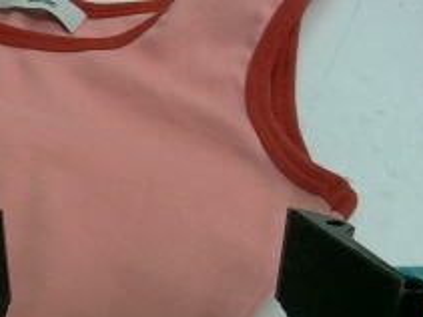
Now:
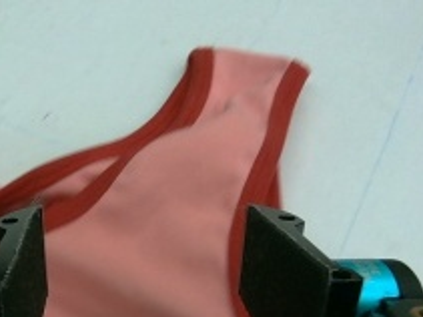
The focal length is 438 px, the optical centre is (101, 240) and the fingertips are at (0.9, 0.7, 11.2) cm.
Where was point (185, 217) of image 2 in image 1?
[212, 49]
